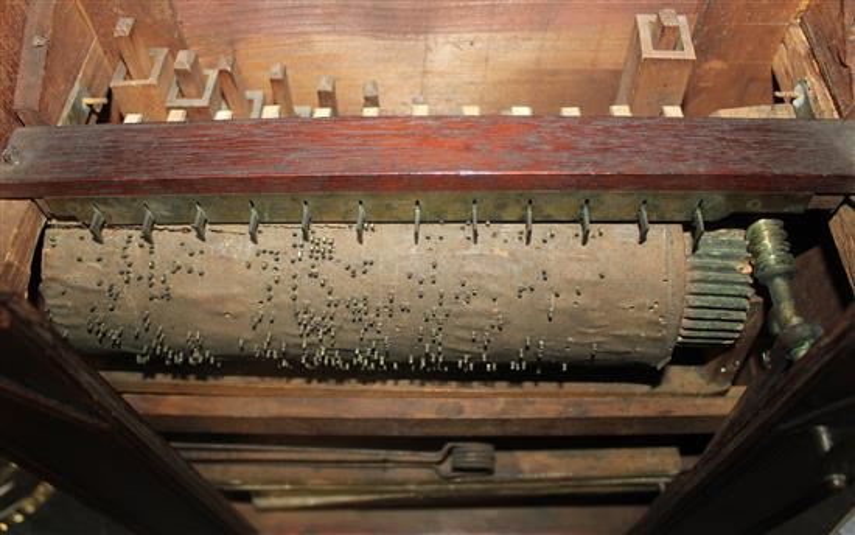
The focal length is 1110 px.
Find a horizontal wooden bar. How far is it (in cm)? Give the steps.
Position in the image: (432, 412)
Opposite edges: (125, 398), (726, 412)
Span in the image = sqrt((726 - 125)^2 + (412 - 398)^2) = 601 px
Physical span: about 45.9 cm
Depth = focal length * physical span / span in the image = 1110 * 45.9 / 601 = 84.8 cm
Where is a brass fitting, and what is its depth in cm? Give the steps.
Position in the image: (779, 283)
Opposite edges: (760, 220), (802, 355)
Span in the image = sqrt((802 - 760)^2 + (355 - 220)^2) = 141 px
Physical span: about 9.0 cm
Depth = focal length * physical span / span in the image = 1110 * 9.0 / 141 = 70.9 cm
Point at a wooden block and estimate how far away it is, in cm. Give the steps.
Position in the image: (656, 64)
Opposite edges: (641, 115), (670, 11)
Span in the image = sqrt((670 - 641)^2 + (115 - 11)^2) = 108 px
Physical span: about 7.6 cm
Depth = focal length * physical span / span in the image = 1110 * 7.6 / 108 = 78.1 cm
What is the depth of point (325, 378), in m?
0.86
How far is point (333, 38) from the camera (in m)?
0.83
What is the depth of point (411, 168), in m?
0.67
